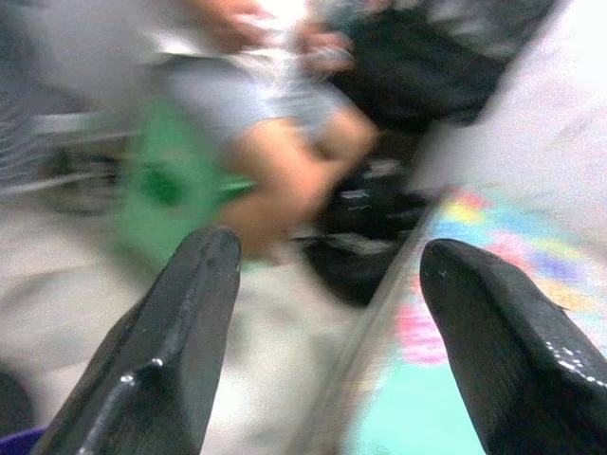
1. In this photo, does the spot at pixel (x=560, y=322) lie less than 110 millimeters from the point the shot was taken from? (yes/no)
yes
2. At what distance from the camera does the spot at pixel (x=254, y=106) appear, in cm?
approximately 79.7 centimeters
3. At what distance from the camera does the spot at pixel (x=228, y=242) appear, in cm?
approximately 9.2 centimeters
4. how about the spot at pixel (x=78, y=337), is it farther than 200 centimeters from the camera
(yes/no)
no
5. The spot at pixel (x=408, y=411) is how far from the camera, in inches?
approximately 18.7 inches
